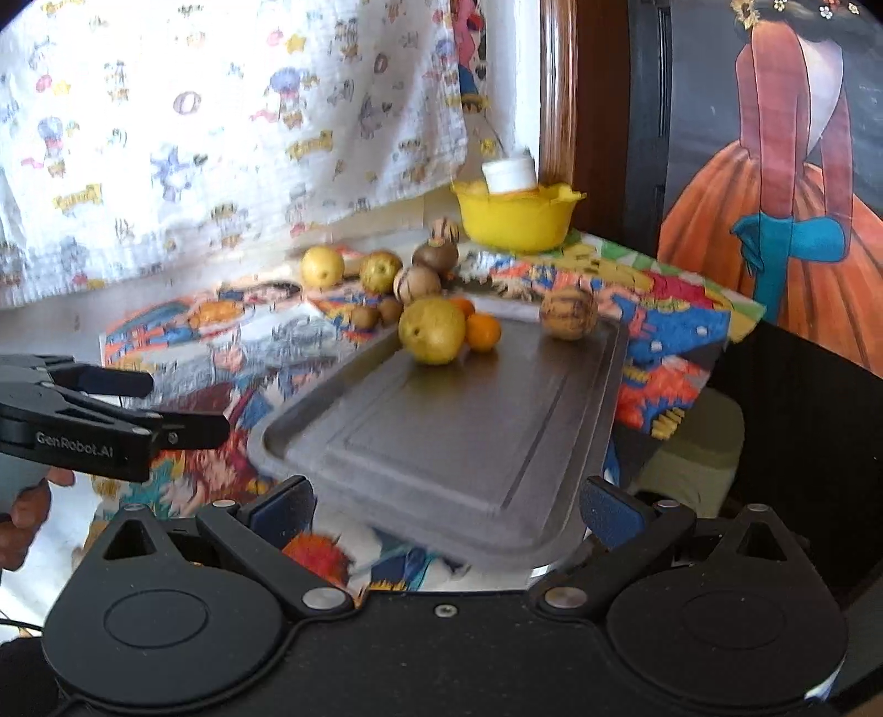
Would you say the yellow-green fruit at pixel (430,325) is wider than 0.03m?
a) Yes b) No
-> a) Yes
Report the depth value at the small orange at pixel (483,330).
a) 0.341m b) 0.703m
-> a) 0.341m
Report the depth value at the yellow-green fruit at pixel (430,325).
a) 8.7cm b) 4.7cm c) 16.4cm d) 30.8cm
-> d) 30.8cm
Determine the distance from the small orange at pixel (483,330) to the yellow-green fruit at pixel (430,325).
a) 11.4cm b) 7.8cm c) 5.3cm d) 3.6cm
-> c) 5.3cm
